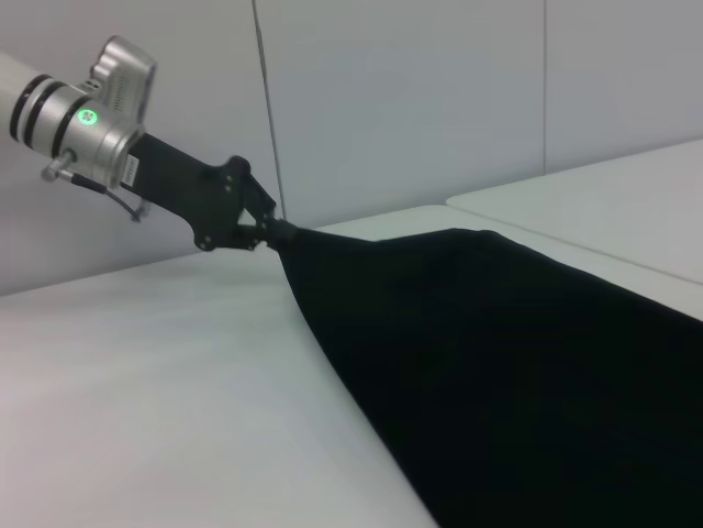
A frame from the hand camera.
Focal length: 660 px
[request] How far away from the viewer does the black shirt near (494, 364) sit (centimetres)?
[reply] 41.8 centimeters.
[request] Say whether the spot at (609, 182) is located less than 200 centimeters from the camera that shot this.
[reply] Yes.
[request] Please report the distance between the lens and the pale wall near (416, 99). I need it in centimetres.
[reply] 81.7 centimeters.
[request] Is the spot at (424, 463) set back farther from the camera than the spot at (174, 198)?
[reply] No.
[request] Which is further off, the spot at (602, 297) or the spot at (647, 472)?
[reply] The spot at (602, 297).
[request] The spot at (483, 184) vs the spot at (666, 337): how much deeper into the scene is the first (centimetres)?
[reply] 46.2 centimeters.
